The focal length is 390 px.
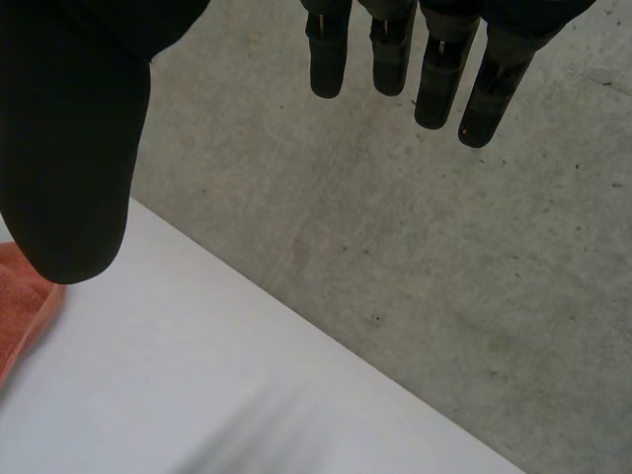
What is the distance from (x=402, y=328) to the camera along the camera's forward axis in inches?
26.37

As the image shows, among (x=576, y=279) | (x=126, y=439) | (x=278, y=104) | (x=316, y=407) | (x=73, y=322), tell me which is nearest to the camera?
(x=126, y=439)

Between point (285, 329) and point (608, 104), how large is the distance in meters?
0.59

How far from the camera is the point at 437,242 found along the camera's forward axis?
0.65m

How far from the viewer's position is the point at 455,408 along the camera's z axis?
64.6cm

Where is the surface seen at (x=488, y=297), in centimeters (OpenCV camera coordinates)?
(28.2, 10.3, 62.3)

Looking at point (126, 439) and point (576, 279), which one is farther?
point (576, 279)

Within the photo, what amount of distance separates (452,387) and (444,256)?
0.22m

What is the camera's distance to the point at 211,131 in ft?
2.55

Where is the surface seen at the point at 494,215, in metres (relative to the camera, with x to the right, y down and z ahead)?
(0.288, -0.029, 0.615)

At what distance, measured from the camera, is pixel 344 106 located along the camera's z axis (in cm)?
68.8

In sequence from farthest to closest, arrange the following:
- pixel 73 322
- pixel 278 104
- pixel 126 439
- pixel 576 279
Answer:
pixel 278 104 → pixel 576 279 → pixel 73 322 → pixel 126 439

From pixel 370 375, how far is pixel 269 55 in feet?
1.99

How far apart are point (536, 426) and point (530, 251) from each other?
0.907 ft

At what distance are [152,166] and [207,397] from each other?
22.71 inches

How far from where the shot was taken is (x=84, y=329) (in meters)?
0.40

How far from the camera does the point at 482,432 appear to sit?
634 millimetres

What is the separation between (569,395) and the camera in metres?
0.59

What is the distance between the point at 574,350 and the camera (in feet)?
1.92

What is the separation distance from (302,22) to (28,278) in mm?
598

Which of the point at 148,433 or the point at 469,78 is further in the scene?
the point at 469,78

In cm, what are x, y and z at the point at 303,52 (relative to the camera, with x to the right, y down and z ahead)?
(-1.6, -33.1, 70.8)

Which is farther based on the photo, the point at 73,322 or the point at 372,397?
the point at 372,397
